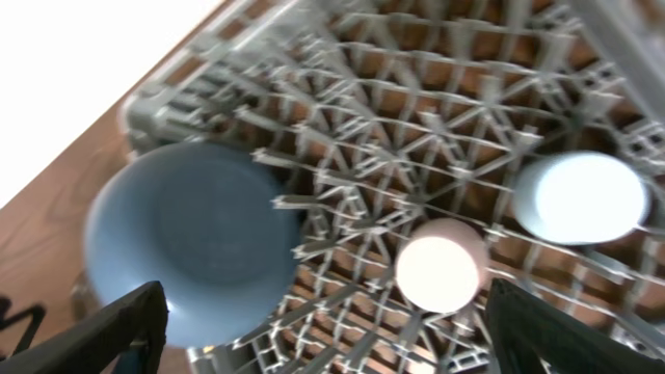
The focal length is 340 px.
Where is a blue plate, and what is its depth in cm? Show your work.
Position in the image: (188, 230)
Edge pixels: (105, 186), (283, 295)
Span in the image = sqrt((283 - 105)^2 + (295 - 186)^2) = 209 px
Physical span ≈ 17.8 cm
Distance from the camera = focal length * physical span / span in the image = 340 * 17.8 / 209 = 29.0 cm
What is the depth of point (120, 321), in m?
0.071
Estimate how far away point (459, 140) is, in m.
0.338
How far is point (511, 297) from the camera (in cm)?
8.0
